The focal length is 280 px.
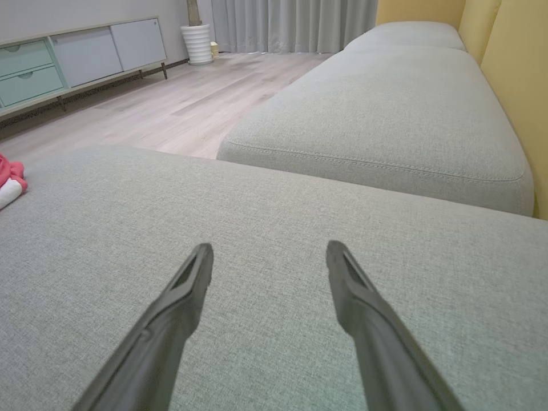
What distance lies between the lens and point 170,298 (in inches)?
3.12

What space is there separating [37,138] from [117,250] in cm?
196.3

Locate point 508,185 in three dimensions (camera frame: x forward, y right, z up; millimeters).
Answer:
(416, 344, 30)

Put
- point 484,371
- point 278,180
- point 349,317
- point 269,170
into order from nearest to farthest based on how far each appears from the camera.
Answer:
point 349,317 → point 484,371 → point 278,180 → point 269,170

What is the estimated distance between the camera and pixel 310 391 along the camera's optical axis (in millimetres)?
144

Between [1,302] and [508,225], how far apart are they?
0.45 m

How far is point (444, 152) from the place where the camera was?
45.1 centimetres

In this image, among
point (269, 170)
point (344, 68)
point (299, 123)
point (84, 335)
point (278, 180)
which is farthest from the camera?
point (344, 68)

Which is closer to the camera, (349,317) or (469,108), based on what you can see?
(349,317)

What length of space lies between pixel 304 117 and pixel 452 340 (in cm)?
48.5

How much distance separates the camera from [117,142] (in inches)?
59.08

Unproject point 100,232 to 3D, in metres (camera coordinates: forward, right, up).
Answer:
(0.270, -0.172, -0.027)

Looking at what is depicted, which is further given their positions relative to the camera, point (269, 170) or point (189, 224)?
point (269, 170)

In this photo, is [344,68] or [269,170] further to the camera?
[344,68]

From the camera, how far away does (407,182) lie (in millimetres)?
447

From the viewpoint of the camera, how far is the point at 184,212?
0.29m

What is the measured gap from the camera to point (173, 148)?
1.40m

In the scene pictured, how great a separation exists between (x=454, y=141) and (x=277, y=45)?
367.9 cm

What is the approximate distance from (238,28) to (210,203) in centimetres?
410.1

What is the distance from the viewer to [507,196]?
41.5 cm

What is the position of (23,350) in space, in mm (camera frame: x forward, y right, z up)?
(172, -171, -98)

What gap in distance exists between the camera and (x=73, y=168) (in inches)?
16.56

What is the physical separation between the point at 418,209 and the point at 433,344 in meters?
0.16
